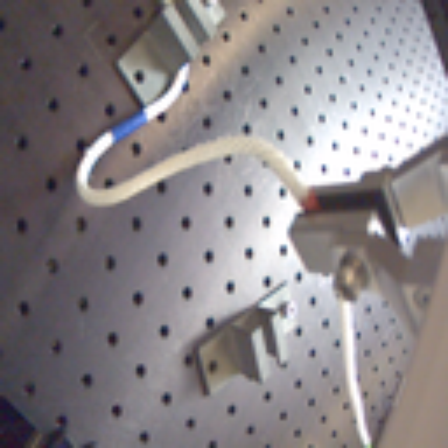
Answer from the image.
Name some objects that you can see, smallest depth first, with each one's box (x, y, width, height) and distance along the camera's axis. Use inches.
- gray metal bracket: [119, 0, 105, 105], 8.1 in
- gray metal bracket: [200, 284, 98, 112], 9.5 in

